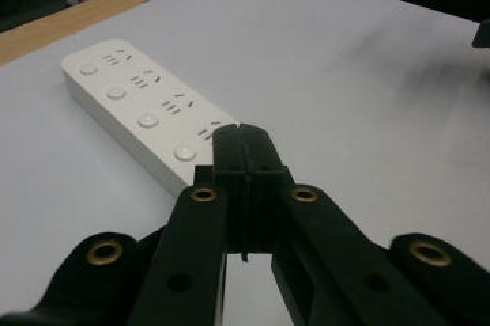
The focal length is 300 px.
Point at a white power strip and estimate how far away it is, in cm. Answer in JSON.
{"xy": [155, 114], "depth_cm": 22.8}
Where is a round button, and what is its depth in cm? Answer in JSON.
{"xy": [185, 152], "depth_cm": 20.5}
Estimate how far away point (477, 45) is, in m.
0.237
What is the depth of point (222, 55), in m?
0.337
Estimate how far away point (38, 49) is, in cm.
32.0
